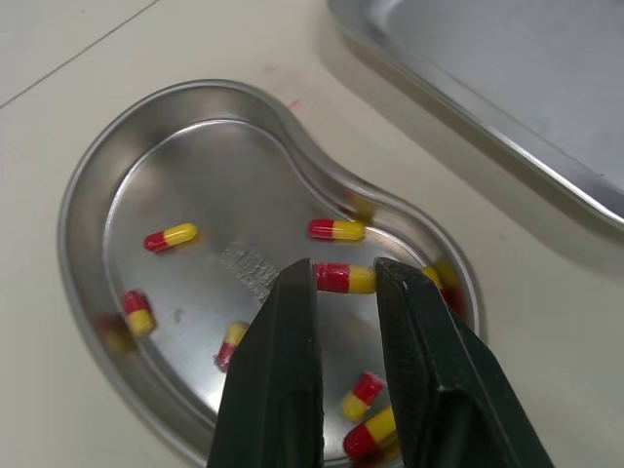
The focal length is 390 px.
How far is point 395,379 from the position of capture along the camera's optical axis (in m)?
0.081

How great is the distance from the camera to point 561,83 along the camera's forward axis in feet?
0.577

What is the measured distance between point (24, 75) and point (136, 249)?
15.5 centimetres

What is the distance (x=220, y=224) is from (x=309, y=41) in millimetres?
112

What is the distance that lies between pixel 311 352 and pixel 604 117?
0.178 m

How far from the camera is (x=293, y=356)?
0.062m

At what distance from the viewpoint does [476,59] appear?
0.187 metres

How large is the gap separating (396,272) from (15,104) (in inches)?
10.01

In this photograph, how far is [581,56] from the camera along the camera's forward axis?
18.0 cm

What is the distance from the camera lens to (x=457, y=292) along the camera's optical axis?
0.129m

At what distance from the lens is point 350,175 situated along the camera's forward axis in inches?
5.73

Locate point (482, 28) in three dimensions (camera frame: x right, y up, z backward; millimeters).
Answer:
(84, 104, -193)

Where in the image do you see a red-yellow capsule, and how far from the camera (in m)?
(343, 279), 0.099 m

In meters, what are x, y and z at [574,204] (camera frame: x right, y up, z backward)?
(0.098, 0.012, -0.145)

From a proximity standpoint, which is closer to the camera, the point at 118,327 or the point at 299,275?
the point at 299,275

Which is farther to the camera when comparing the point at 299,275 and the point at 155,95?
the point at 155,95

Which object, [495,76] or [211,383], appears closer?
[211,383]

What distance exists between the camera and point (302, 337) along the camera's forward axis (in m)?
0.066
